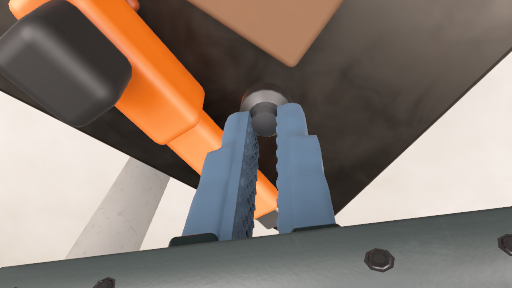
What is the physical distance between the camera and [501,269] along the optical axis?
0.051 m

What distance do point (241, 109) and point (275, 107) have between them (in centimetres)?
1.6

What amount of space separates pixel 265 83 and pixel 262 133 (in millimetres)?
23

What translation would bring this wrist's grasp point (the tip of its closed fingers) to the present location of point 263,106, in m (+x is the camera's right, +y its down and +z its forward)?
(-0.002, -0.009, -0.005)

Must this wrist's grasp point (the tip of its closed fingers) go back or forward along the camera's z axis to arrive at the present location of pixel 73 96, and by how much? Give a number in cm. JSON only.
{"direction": "forward", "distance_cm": 8.9}

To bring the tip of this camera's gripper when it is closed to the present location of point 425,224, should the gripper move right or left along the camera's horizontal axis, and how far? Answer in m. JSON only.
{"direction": "right", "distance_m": 0.025}

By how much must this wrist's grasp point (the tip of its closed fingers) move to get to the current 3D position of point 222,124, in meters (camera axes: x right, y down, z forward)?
(-0.046, -0.016, 0.265)

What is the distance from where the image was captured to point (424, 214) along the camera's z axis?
5.225 feet

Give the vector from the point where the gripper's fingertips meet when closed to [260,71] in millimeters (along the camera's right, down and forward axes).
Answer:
(0, -73, 227)

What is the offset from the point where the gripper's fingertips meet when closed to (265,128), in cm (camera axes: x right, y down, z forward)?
(-0.1, 0.1, -0.6)

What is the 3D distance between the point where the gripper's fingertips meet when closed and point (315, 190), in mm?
63

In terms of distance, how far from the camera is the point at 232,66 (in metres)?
0.378

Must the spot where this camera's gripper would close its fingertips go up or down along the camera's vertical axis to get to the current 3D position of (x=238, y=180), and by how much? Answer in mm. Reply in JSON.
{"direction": "down", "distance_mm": 19}

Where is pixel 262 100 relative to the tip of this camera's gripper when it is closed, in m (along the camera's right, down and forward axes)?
(-0.002, -0.011, -0.006)

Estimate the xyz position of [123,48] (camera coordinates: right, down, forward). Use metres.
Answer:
(-0.112, -0.081, 0.290)

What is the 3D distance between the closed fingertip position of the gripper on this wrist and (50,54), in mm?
165

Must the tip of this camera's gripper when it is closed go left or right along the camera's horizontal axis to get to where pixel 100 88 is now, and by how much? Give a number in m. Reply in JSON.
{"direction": "left", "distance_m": 0.116}

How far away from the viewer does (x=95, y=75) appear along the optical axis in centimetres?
24.0

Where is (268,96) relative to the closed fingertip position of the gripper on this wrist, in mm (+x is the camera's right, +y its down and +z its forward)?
(0, -13, -6)
